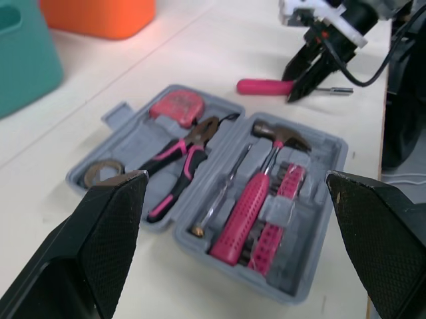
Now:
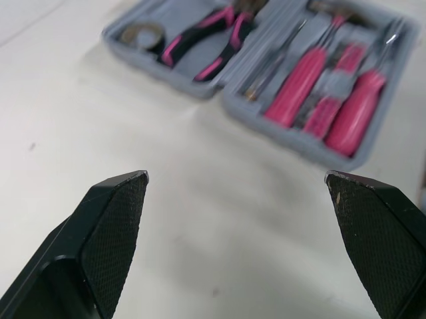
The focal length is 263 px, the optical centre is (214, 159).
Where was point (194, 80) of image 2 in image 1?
[148, 219]
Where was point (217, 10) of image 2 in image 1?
[173, 142]
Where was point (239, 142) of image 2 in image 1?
[190, 279]
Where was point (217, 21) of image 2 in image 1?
[174, 152]
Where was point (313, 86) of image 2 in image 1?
[258, 215]
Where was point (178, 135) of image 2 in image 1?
[131, 277]
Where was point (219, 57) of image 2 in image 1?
[171, 193]
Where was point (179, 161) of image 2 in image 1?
[131, 307]
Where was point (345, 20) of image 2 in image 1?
[284, 144]
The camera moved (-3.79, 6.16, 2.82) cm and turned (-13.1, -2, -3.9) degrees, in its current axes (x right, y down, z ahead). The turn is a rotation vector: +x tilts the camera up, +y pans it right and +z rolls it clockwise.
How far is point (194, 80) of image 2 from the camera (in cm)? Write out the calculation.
Same point in image 1: (148, 219)
Lens distortion: small
With the camera's turn undone = (148, 219) rotated by (13.1, 2, 3.9) degrees = (157, 154)
Shift in y = 154 - 80 = 74 px
Pixels from centre = 154 - 159 = -5 px
Depth = (focal length × move down - pixels from centre × move ahead) / shift = (263 × 6.16 - (-5) × 2.82) / 74 = (1620.08 - (-14.1)) / 74 = 1634.18 / 74 = 22.1 cm
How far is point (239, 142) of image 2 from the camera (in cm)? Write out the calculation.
Same point in image 1: (190, 279)
Lens distortion: small
With the camera's turn undone = (190, 279) rotated by (13.1, 2, 3.9) degrees = (195, 211)
Shift in y = 211 - 142 = 69 px
Pixels from centre = 211 - 159 = 52 px
Depth = (focal length × move down - pixels from centre × move ahead) / shift = (263 × 6.16 - 52 × 2.82) / 69 = (1620.08 - 146.64) / 69 = 1473.44 / 69 = 21.4 cm
